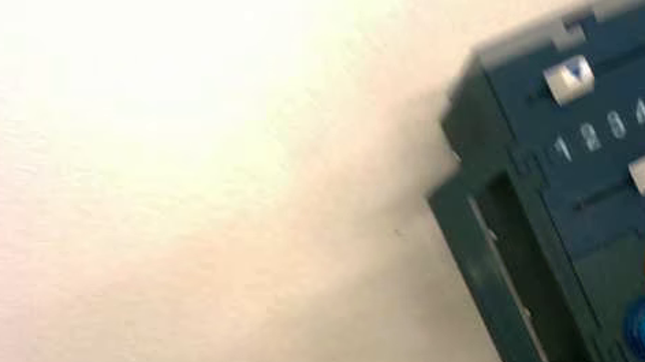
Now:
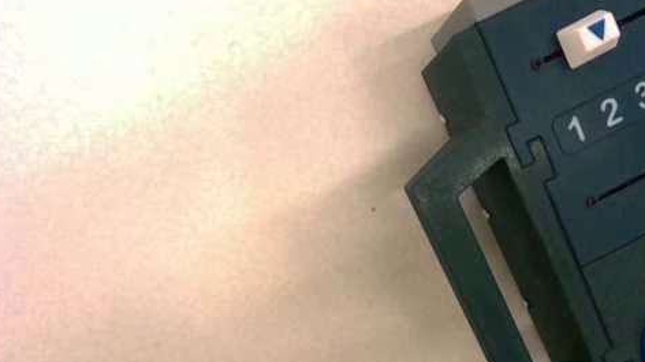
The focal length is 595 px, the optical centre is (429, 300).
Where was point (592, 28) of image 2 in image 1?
[571, 69]
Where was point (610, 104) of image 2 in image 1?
[588, 129]
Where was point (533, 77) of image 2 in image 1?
[528, 109]
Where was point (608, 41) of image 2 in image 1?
[585, 84]
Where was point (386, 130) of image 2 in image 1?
[409, 170]
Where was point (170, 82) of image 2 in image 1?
[235, 127]
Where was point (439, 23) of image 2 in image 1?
[453, 81]
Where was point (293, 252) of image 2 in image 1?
[327, 267]
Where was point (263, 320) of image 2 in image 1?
[299, 326]
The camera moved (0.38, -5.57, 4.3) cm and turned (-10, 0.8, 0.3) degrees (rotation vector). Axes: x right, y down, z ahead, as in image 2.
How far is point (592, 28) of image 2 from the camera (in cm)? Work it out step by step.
Same point in image 1: (571, 69)
Lens distortion: small
Without the rotation = (571, 69) rotated by (10, -0.8, -0.3) degrees = (573, -60)
Shift in y = -60 - 28 = -88 px
Pixels from centre = -60 - 300 = -360 px
Depth = (focal length · move down - pixels from centre · move ahead) / shift = (595 · (-5.57) - (-360) · 4.3) / (-88) = (-3314.15 - (-1548)) / (-88) = -1766.15 / (-88) = 20.1 cm
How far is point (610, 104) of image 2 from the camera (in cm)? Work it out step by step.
Same point in image 1: (588, 129)
Lens distortion: small
Without the rotation = (588, 129) rotated by (10, -0.8, -0.3) degrees = (589, 9)
Shift in y = 9 - 104 = -95 px
Pixels from centre = 9 - 300 = -291 px
Depth = (focal length · move down - pixels from centre · move ahead) / shift = (595 · (-5.57) - (-291) · 4.3) / (-95) = (-3314.15 - (-1251.3)) / (-95) = -2062.85 / (-95) = 21.7 cm
